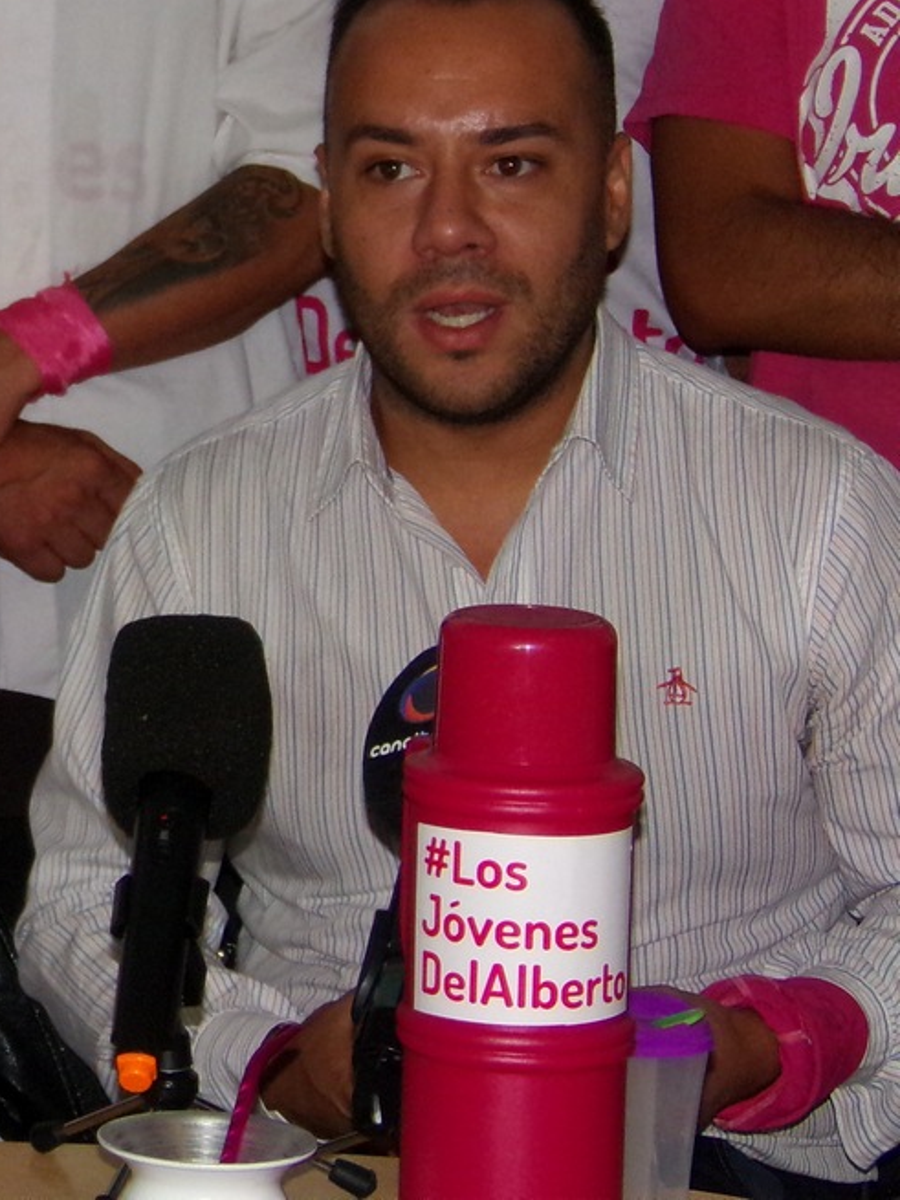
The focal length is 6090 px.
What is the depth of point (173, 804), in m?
2.751
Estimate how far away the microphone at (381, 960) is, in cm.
282.0
